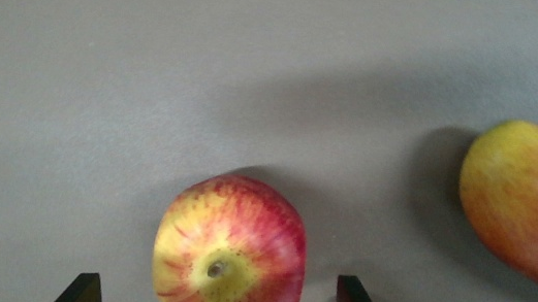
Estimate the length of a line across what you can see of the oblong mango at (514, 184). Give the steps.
Physical size ~ 6.5 cm
Edge pixels: (514, 121), (514, 268)
Apparent size = 268 - 121 = 147 px
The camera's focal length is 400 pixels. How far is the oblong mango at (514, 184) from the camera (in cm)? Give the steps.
Distance from the camera = focal length * physical size / apparent size = 400 * 6.5 / 147 = 17.7 cm
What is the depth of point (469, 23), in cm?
20.2
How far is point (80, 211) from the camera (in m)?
0.23
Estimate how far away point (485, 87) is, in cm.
20.2
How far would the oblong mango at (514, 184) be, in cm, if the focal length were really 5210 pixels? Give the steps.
Distance from the camera = focal length * physical size / apparent size = 5210 * 6.5 / 147 = 230.4 cm
